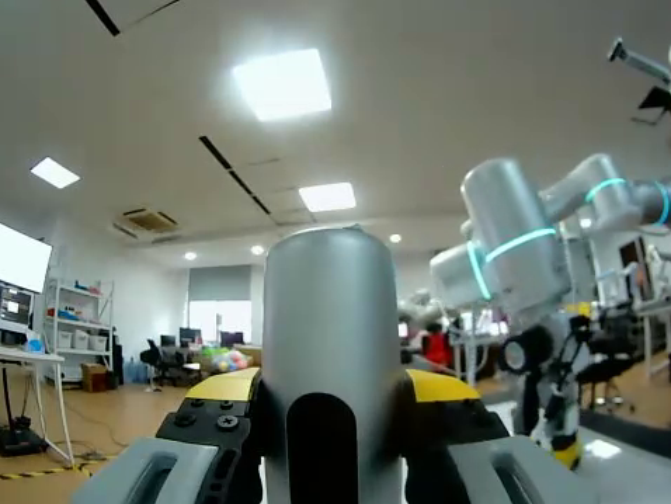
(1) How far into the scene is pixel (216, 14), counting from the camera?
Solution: 1.23 meters
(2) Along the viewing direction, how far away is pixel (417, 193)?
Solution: 3.61 meters
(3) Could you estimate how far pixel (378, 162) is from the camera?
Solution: 2.95 meters
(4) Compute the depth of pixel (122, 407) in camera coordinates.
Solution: 2.50 meters
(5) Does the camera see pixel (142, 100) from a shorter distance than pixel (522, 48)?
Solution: No
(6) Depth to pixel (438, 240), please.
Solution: 5.11 meters
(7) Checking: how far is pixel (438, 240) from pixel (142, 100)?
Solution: 4.86 meters
